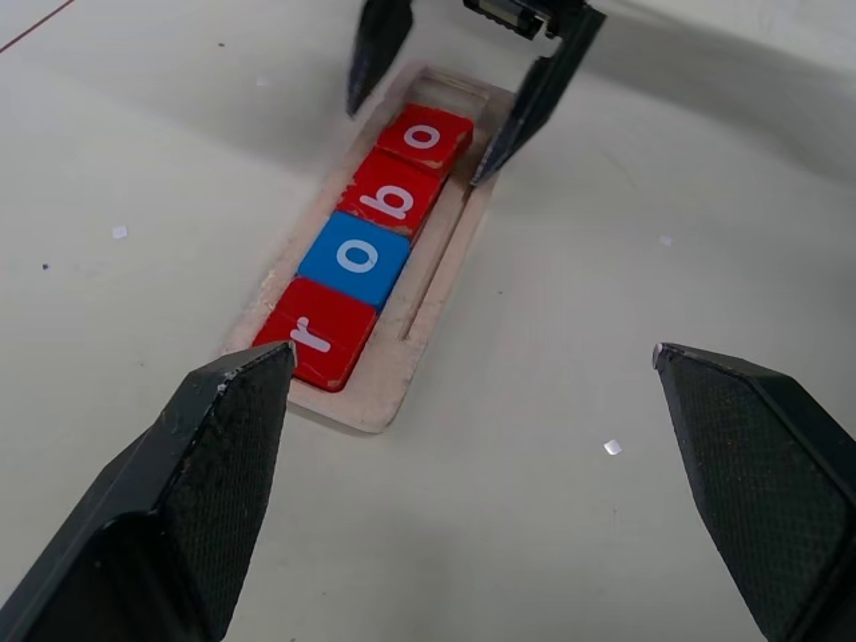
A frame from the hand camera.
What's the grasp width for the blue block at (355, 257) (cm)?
Maybe 3.2 centimeters.

